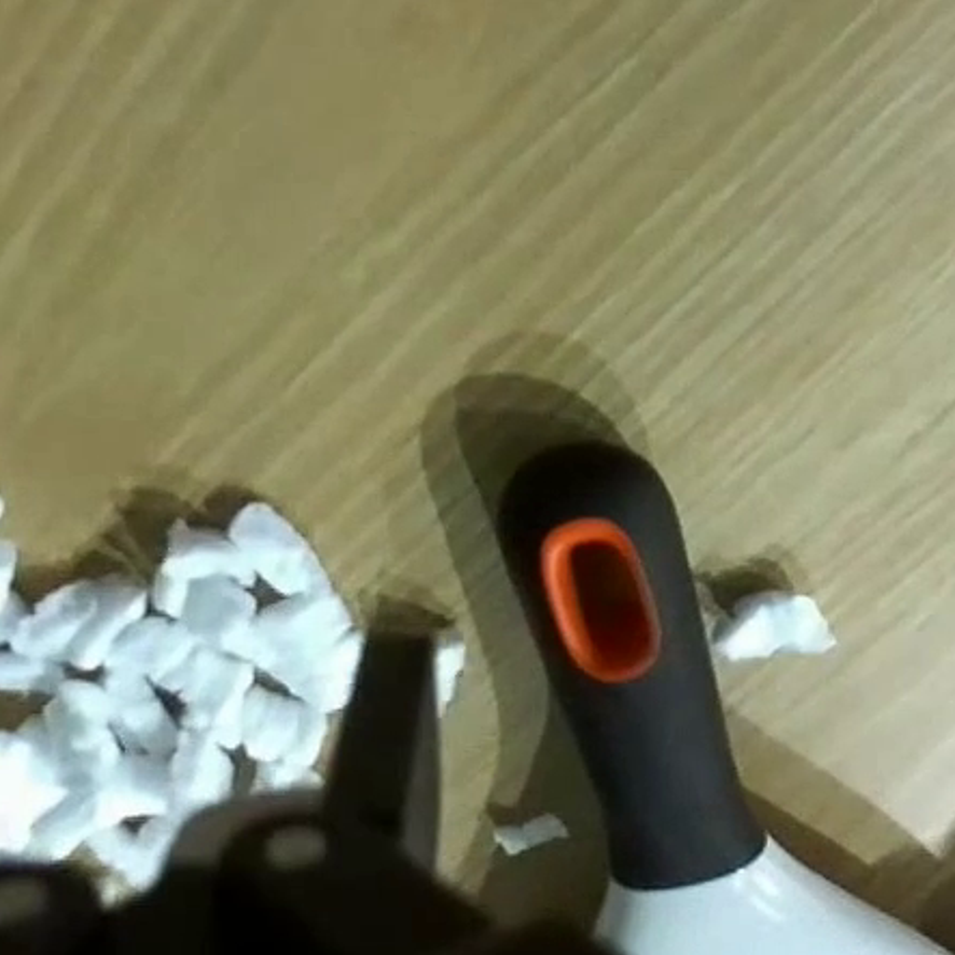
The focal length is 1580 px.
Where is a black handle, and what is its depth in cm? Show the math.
Location: (593, 535)
Opposite edges: (552, 685), (707, 642)
Size in pixels = √((707 - 552)² + (685 - 642)²) = 161 px
Real size ≈ 3.4 cm
Depth = focal length · real size / size in pixels = 1580 · 3.4 / 161 = 33.4 cm
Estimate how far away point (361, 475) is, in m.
0.336
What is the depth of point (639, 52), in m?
0.294
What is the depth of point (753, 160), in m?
0.304
